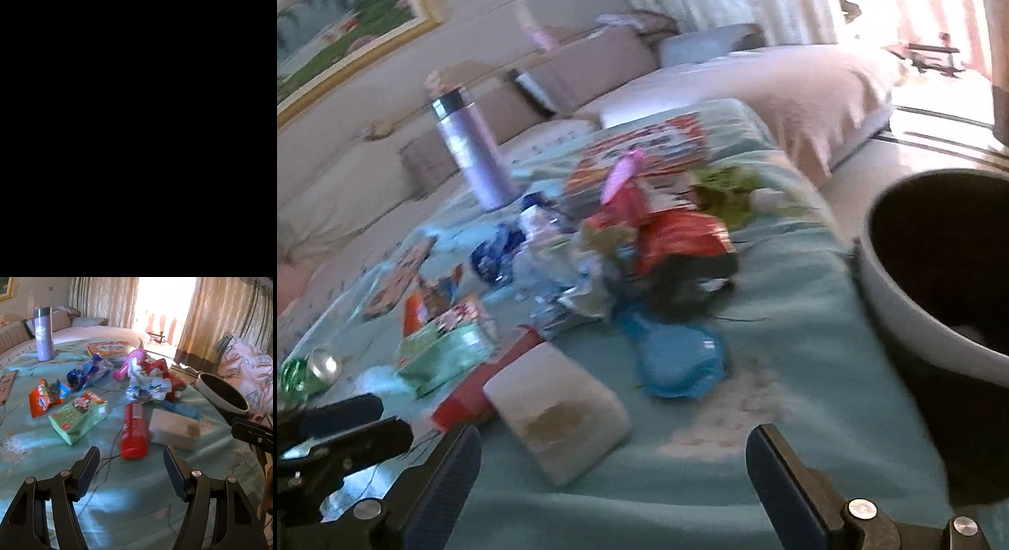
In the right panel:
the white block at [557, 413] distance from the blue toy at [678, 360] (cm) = 6.8
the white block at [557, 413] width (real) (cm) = 5.0
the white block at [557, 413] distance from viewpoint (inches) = 7.5
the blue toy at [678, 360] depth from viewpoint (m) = 0.207
